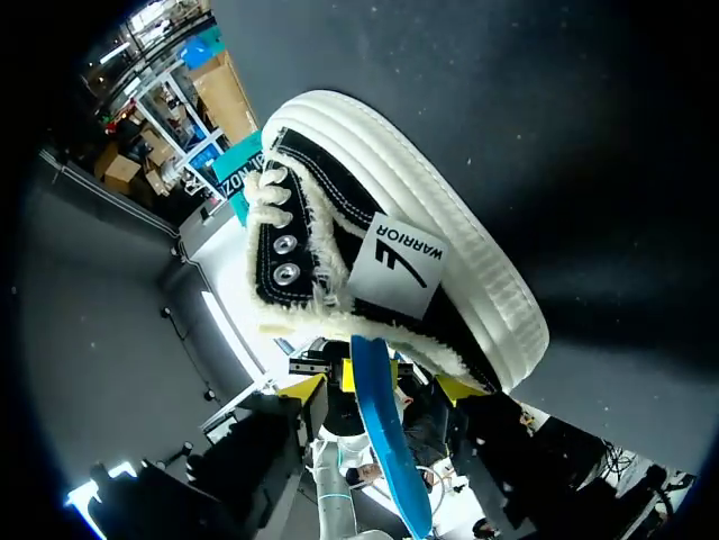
1. With axes x forward, y right, z up, give the vector in mm that goes from the camera to the shoe.
(109, -17, 61)
2. Using the camera axes x forward, y right, z up, what are the x, y, z coordinates of the white label in mm?
(102, 9, 5)
